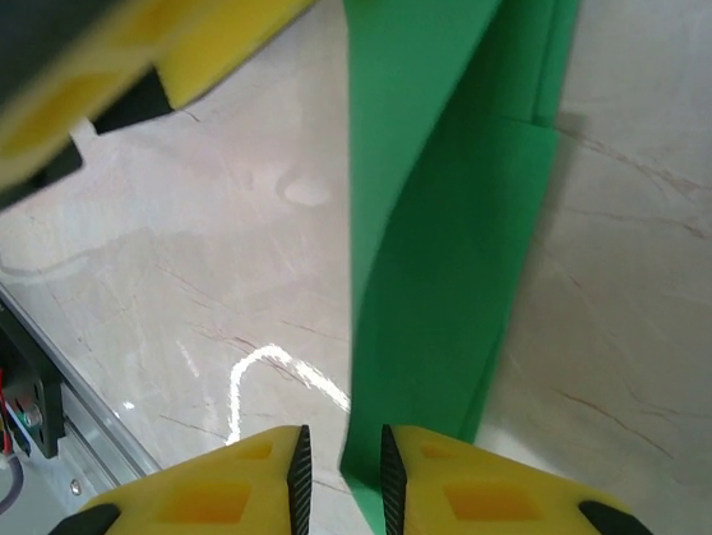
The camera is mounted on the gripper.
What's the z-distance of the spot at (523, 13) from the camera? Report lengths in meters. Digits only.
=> 0.079
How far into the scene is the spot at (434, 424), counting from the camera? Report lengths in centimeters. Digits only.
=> 10.7
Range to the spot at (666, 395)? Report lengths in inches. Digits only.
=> 3.2
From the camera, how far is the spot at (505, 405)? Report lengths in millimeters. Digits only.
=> 100
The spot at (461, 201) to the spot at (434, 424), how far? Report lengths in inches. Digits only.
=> 1.9
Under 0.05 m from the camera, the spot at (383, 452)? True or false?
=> false
